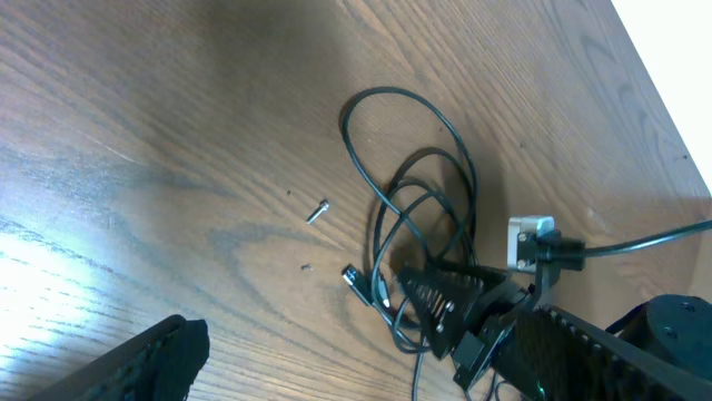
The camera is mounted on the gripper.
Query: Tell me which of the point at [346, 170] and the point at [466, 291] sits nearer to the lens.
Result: the point at [466, 291]
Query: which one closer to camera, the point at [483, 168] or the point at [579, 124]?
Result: the point at [483, 168]
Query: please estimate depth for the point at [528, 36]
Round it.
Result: approximately 45 cm
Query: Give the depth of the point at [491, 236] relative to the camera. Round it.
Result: approximately 43 cm
